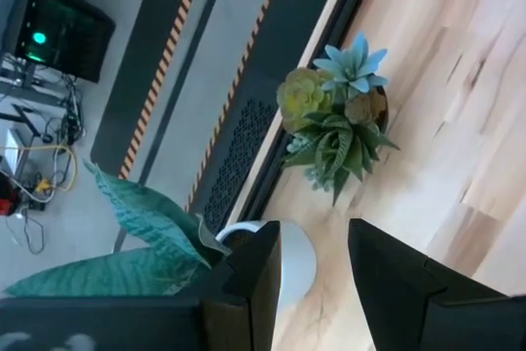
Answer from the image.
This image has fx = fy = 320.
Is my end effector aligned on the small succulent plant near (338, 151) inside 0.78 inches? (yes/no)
No

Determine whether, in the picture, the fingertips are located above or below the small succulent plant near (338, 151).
Below

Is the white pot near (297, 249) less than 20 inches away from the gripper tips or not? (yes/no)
Yes

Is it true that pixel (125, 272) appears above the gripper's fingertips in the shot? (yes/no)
No

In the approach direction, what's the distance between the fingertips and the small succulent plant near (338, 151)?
5.5 inches

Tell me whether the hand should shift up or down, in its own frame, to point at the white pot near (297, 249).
Down

